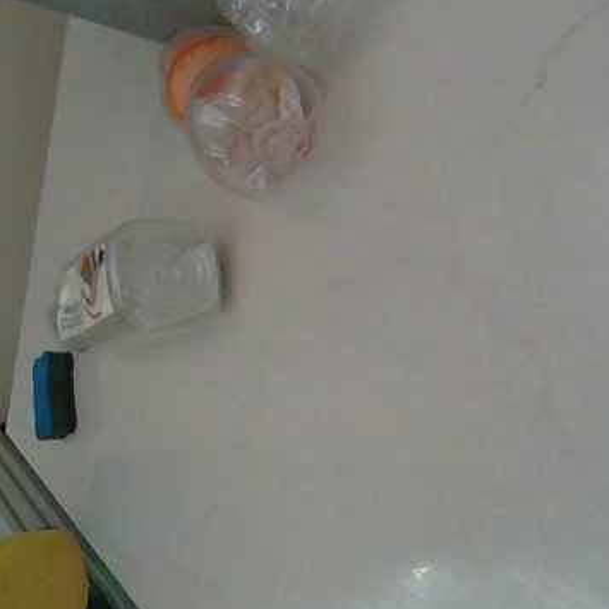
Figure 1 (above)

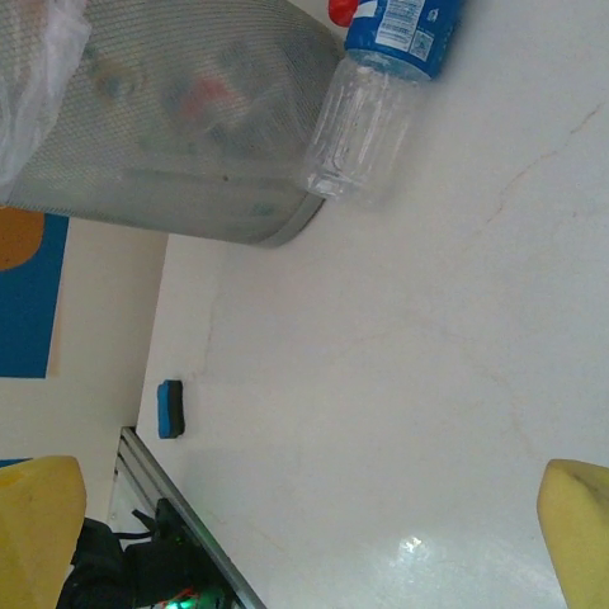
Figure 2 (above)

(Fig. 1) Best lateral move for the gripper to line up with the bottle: left.
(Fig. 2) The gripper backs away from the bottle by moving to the left.
